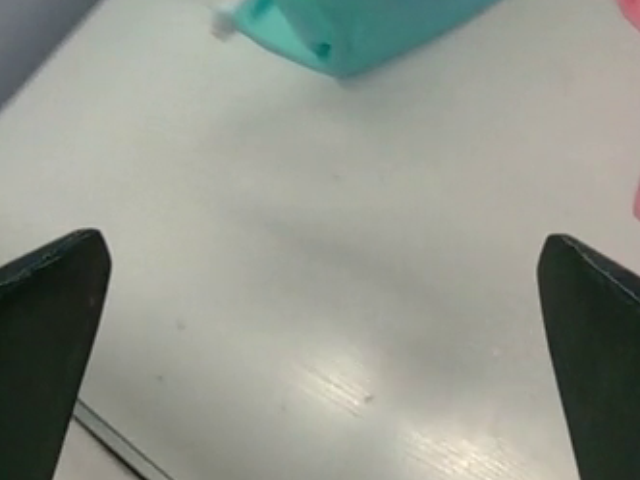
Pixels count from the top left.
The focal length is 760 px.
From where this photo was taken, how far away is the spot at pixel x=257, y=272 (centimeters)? 56.9
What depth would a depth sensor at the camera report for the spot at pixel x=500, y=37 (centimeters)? 58.8
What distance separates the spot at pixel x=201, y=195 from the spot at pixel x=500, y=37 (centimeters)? 27.7
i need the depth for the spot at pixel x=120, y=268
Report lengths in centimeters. 62.7
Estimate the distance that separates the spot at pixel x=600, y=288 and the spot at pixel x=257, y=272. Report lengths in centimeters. 46.4
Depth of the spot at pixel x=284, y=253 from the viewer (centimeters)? 56.7
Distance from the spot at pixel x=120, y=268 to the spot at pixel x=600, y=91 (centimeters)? 39.8
